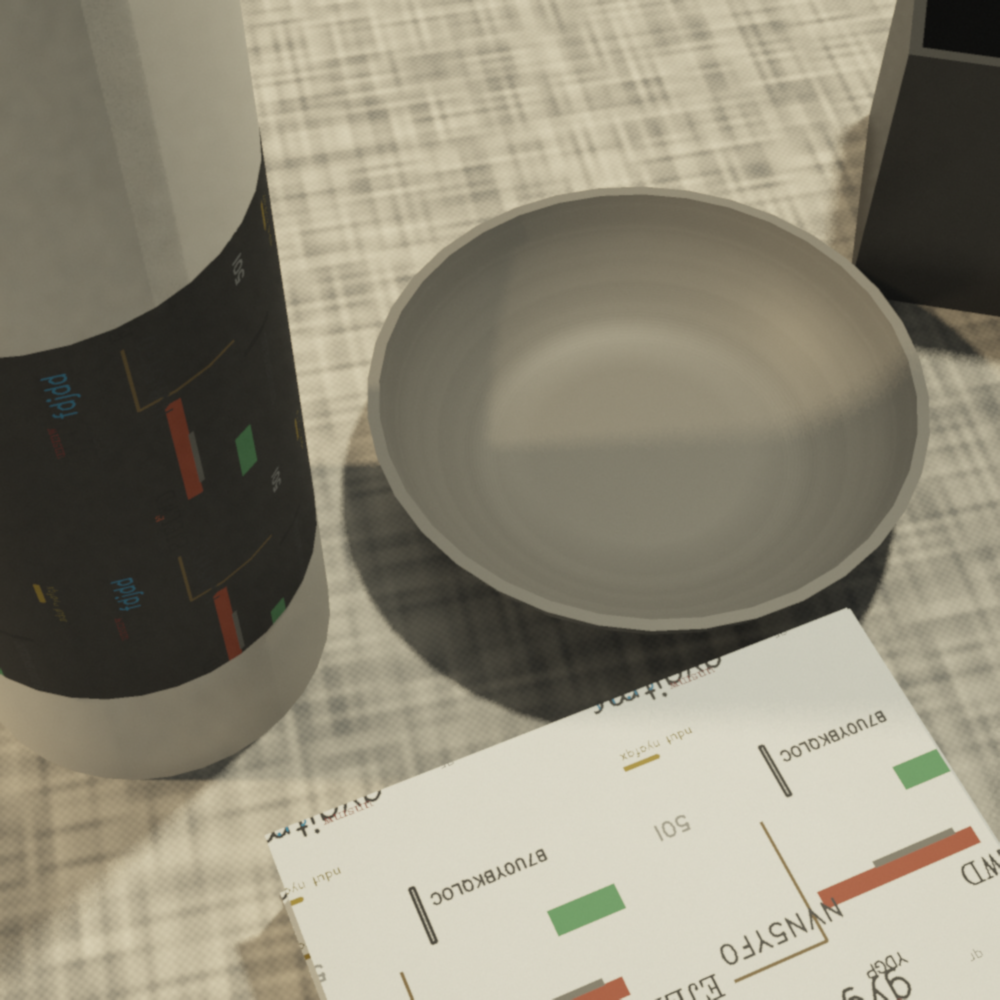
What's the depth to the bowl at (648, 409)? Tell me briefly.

The bowl at (648, 409) lies at roughly 0.46 meters from the camera.

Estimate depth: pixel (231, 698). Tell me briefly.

Pixel (231, 698) appears at a camera distance of 0.39 meters.

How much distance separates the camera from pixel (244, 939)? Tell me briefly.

From the lens, pixel (244, 939) is about 0.38 meters away.

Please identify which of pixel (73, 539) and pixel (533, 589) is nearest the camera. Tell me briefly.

Comparing pixel (73, 539) and pixel (533, 589), the smaller distance from the camera belongs to pixel (73, 539).

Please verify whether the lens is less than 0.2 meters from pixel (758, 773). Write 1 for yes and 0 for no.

0

